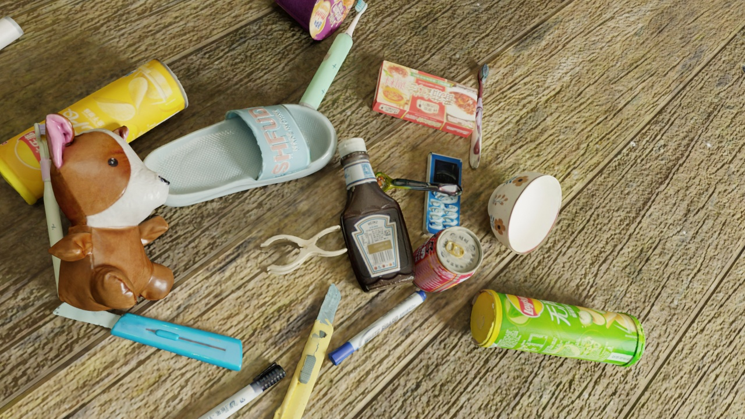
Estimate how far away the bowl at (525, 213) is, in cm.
73.0
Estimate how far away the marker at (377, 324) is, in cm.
65.6
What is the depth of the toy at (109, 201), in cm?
55.4
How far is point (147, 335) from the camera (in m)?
0.577
